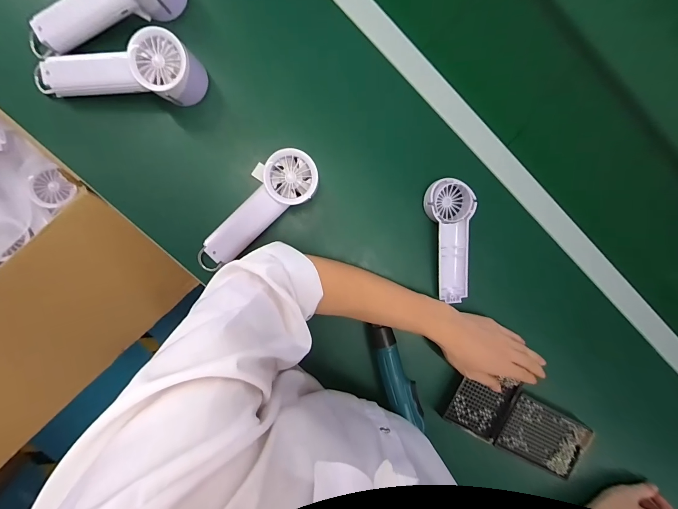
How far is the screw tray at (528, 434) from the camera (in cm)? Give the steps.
Edge pixels: (457, 389), (584, 452)
Actual size ≈ 21.7 cm
Apparent size = √((584 − 457)² + (452 − 389)²) = 142 px
Focal length ≈ 310 px
Distance = focal length × actual size ÷ apparent size = 310 × 21.7 ÷ 142 = 47.4 cm
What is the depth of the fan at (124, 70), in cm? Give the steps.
Edge pixels: (36, 66), (208, 78)
Actual size ≈ 20.1 cm
Apparent size = √((208 − 36)² + (78 − 66)²) = 172 px
Distance = focal length × actual size ÷ apparent size = 310 × 20.1 ÷ 172 = 36.2 cm
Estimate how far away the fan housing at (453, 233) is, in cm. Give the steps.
Edge pixels: (449, 177), (449, 303)
Actual size ≈ 17.7 cm
Apparent size = 303 − 177 = 126 px
Distance = focal length × actual size ÷ apparent size = 310 × 17.7 ÷ 126 = 43.5 cm
